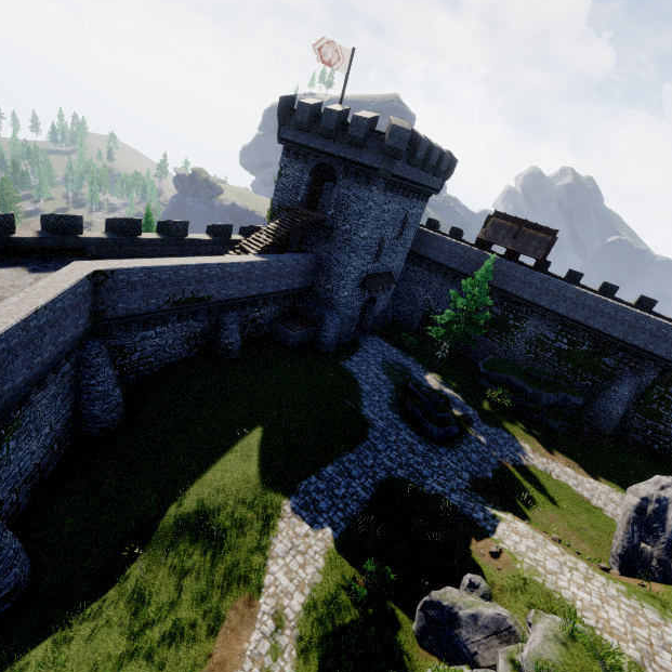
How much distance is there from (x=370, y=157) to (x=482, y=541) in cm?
2296

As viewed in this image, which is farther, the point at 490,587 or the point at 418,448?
the point at 418,448

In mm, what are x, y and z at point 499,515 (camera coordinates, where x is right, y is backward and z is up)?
(7512, -16075, -8230)

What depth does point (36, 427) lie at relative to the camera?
14.0m

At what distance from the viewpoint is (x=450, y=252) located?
1401 inches

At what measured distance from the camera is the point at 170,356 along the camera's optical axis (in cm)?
2150

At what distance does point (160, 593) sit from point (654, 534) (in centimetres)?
1944

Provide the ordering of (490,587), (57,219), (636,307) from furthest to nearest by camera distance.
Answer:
1. (636,307)
2. (57,219)
3. (490,587)

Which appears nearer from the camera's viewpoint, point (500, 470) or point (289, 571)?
point (289, 571)

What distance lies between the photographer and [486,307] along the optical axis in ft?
116

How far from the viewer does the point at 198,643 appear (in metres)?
11.3

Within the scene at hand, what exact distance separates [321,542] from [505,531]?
25.8 ft

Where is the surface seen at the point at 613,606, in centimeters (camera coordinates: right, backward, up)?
(940, -1193, -915)

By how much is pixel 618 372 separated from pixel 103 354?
38.4 m

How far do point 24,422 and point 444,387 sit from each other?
2618cm

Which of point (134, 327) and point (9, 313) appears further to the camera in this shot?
point (134, 327)

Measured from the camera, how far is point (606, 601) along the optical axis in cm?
1209

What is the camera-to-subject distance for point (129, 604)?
1223 centimetres

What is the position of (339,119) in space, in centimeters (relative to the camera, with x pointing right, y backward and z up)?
(23, -2402, 1516)

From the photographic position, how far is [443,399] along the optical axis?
23.9 metres

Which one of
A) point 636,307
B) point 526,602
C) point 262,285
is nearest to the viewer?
point 526,602

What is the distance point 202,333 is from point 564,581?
855 inches

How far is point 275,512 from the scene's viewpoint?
49.4ft
